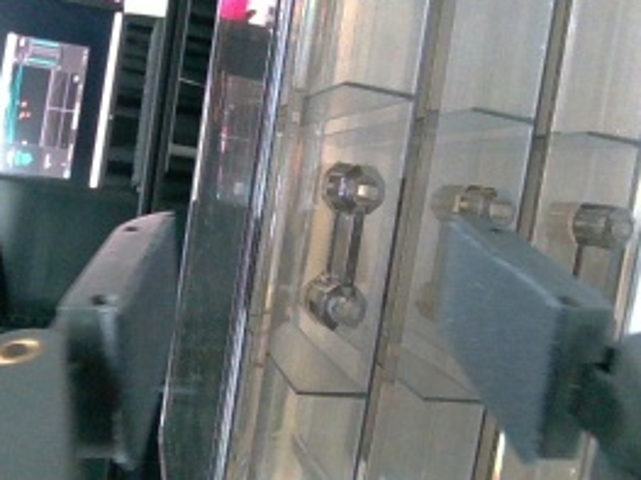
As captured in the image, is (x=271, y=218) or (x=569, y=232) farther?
(x=569, y=232)

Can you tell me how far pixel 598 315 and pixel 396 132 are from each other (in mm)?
64

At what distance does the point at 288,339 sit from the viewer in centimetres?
12.2

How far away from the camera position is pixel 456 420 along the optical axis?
5.20 inches

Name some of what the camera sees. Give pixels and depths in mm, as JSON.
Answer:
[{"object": "cabinet", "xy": [478, 74], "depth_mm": 129}]

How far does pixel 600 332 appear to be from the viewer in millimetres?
74

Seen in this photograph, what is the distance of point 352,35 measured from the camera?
118mm

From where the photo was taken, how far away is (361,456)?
13.1 centimetres

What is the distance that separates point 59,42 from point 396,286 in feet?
4.963

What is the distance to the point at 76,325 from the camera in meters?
0.073

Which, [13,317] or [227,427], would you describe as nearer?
[227,427]

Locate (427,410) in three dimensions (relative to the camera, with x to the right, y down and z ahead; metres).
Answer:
(0.025, 0.041, 0.133)

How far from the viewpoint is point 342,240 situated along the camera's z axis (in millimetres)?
122

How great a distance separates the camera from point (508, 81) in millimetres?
132

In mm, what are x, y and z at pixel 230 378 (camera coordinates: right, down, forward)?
(-20, 31, 117)

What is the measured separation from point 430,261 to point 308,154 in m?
0.036

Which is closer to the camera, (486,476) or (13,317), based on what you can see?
(486,476)
